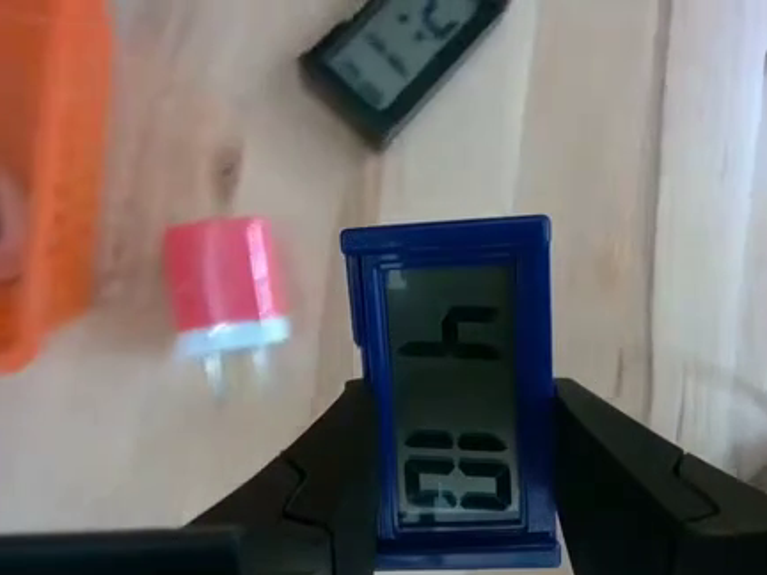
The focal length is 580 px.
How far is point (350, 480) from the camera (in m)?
0.072
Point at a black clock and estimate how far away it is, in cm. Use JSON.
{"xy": [402, 59], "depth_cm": 18.4}
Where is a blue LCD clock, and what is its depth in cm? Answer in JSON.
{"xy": [451, 380], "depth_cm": 10.4}
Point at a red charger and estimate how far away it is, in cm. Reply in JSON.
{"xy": [224, 286], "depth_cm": 16.0}
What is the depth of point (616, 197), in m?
0.210
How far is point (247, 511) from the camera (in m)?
0.062
